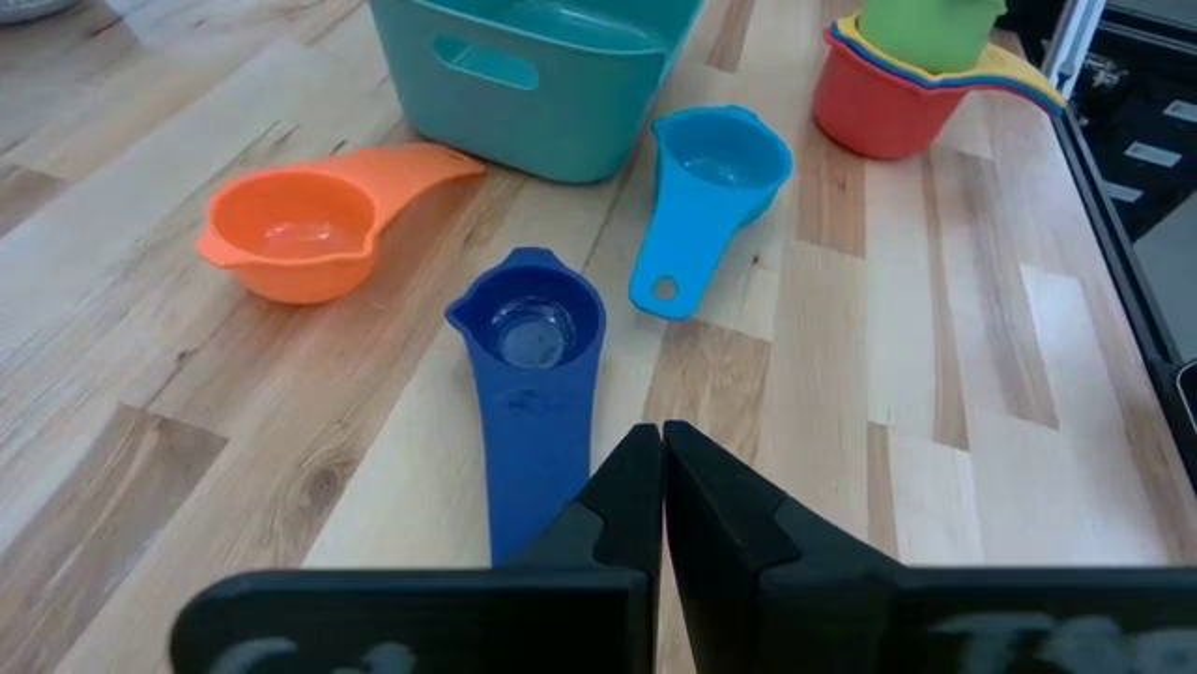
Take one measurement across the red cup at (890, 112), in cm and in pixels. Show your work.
Real size ≈ 7.5 cm
Edges: (820, 83), (937, 132)
Apparent size = √((937 - 820)² + (132 - 83)²) = 127 px
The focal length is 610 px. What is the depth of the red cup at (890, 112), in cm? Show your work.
Depth = focal length · real size / apparent size = 610 · 7.5 / 127 = 36.0 cm
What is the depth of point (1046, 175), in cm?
39.1
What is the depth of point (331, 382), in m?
0.223
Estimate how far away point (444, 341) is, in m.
0.241
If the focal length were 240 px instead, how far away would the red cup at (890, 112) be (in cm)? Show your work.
Depth = focal length · real size / apparent size = 240 · 7.5 / 127 = 14.2 cm
